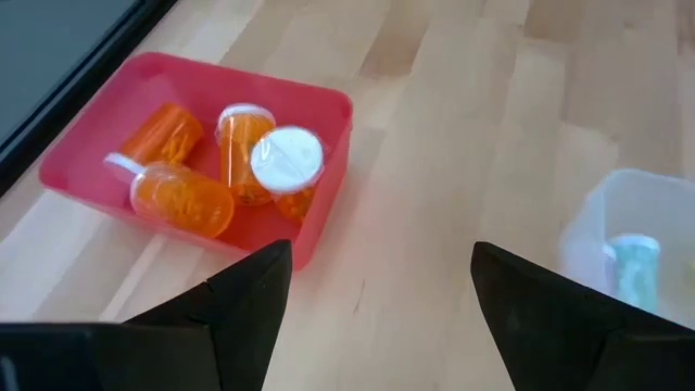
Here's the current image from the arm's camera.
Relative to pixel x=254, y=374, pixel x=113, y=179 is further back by 19.0 centimetres.
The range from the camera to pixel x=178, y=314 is 6.3 centimetres.
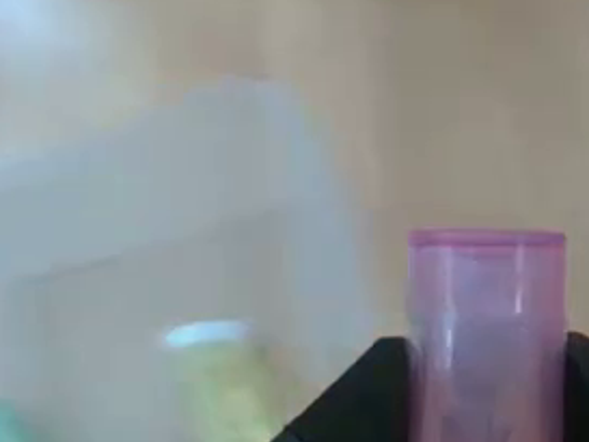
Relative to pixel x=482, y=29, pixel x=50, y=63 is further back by 9.3 centimetres.
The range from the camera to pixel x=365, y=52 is 26.8 centimetres.
